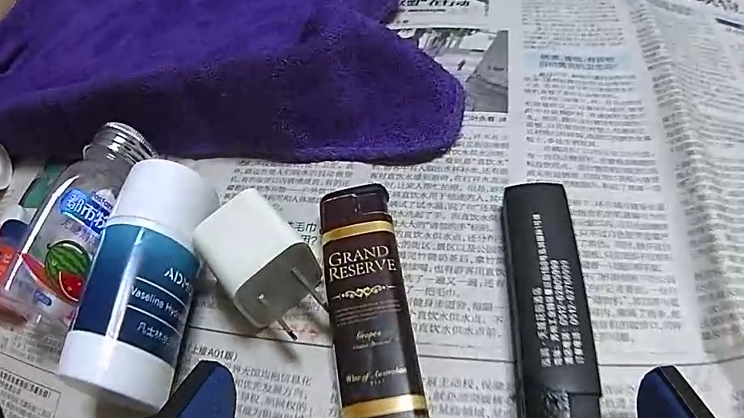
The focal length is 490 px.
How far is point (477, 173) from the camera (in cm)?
17.3
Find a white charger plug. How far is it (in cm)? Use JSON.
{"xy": [259, 264], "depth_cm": 12.8}
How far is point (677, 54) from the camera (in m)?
0.203
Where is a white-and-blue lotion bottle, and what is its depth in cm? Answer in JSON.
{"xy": [138, 284], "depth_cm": 12.0}
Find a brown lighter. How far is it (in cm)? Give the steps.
Location: (375, 316)
Edge pixels: (330, 322), (408, 307)
Apparent size = √((408 - 330)² + (322 - 307)²) = 79 px
True size ≈ 2.3 cm
Distance from the camera = focal length × true size / apparent size = 490 × 2.3 / 79 = 14.3 cm
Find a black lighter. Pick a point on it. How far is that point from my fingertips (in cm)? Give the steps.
Where the fingertips would meet: at (439, 366), depth ≈ 12.9 cm
Black lighter: at (551, 312), depth ≈ 13.0 cm
Forward = object depth - fingertip depth = 13.0 - 12.9 = 0.1 cm
Right of the fingertips ≈ 3.0 cm
Down from the fingertips ≈ -1.4 cm
Total distance = √(forward² + right² + down²) = √(0.1² + 3.0² + (-1.4)²) = 3.3 cm
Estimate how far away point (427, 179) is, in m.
0.173
